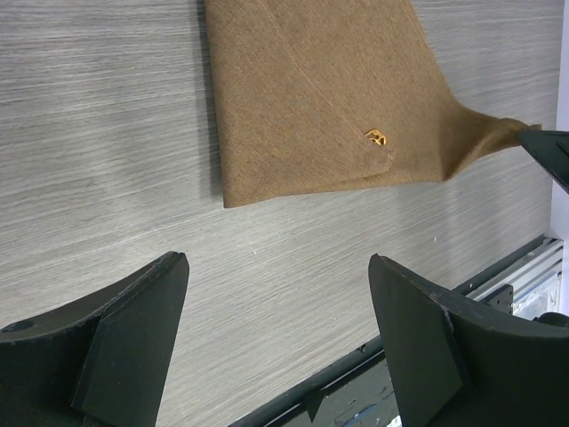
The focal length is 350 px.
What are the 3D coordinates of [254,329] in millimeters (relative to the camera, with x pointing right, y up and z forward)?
(-32, -118, 361)

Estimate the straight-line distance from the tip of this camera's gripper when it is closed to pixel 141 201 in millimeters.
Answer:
177

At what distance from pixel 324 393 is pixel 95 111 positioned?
39.3cm

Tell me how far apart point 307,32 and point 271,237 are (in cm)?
20.1

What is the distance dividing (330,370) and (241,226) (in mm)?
231

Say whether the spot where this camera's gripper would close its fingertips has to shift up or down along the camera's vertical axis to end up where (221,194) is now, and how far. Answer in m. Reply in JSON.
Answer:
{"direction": "up", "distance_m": 0.037}

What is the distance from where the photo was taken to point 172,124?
285 millimetres

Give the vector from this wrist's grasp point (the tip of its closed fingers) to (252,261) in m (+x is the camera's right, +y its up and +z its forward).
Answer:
(-0.030, -0.028, 0.196)

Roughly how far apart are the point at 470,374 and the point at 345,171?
304mm

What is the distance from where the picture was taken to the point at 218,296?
13.08 inches

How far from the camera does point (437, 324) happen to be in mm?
84

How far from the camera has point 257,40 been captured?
0.293m

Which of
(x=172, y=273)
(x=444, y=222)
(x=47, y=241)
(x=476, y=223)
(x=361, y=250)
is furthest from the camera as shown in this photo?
(x=476, y=223)

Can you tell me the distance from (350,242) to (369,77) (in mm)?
185

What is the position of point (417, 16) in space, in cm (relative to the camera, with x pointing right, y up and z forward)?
(15.4, 23.2, 40.4)

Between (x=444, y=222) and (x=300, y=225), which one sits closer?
(x=300, y=225)

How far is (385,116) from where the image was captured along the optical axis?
40.2 cm

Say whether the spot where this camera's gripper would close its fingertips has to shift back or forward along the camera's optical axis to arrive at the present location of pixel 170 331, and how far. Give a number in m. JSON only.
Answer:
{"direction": "back", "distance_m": 0.025}

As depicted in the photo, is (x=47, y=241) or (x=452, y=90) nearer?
(x=47, y=241)

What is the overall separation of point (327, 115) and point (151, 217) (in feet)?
0.641

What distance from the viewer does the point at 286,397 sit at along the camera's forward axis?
0.406 metres

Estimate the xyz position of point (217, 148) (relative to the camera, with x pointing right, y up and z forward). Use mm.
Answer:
(-60, 59, 307)

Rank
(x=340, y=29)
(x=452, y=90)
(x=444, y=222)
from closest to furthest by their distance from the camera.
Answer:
(x=340, y=29)
(x=452, y=90)
(x=444, y=222)

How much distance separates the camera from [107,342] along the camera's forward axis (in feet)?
0.261

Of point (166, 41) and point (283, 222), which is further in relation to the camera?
point (283, 222)

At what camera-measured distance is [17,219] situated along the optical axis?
24.1cm

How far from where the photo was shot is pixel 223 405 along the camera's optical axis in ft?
1.169
